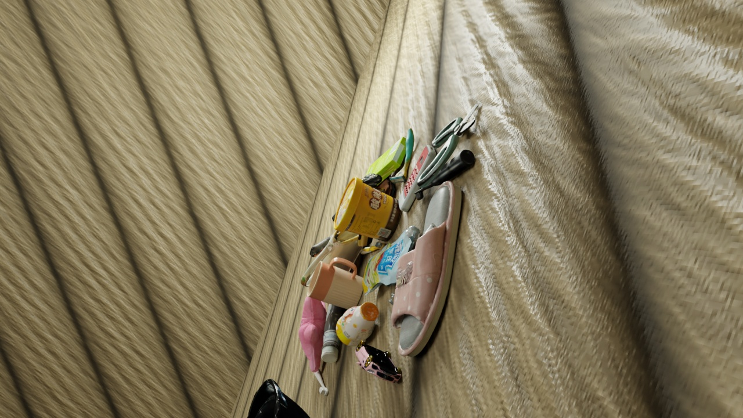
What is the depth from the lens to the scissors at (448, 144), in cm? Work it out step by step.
Edges: (478, 103), (420, 189)
Real span across the line of sight ≈ 17.7 cm
Span in the image = √((478 - 420)² + (189 - 103)²) = 104 px
Focal length ≈ 530 px
Distance from the camera = focal length × real span / span in the image = 530 × 17.7 / 104 = 90.2 cm
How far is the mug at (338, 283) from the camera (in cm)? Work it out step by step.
Edges: (312, 275), (363, 291)
Real span across the line of sight ≈ 11.8 cm
Span in the image = √((363 - 312)² + (291 - 275)²) = 53 px
Distance from the camera = focal length × real span / span in the image = 530 × 11.8 / 53 = 118.0 cm
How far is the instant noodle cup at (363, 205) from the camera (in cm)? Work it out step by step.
Edges: (339, 202), (397, 225)
Real span across the line of sight ≈ 13.1 cm
Span in the image = √((397 - 339)² + (225 - 202)²) = 62 px
Distance from the camera = focal length × real span / span in the image = 530 × 13.1 / 62 = 112.0 cm
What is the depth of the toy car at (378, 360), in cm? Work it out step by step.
Edges: (355, 353), (402, 372)
Real span across the line of sight ≈ 7.7 cm
Span in the image = √((402 - 355)² + (372 - 353)²) = 51 px
Distance from the camera = focal length × real span / span in the image = 530 × 7.7 / 51 = 80.0 cm
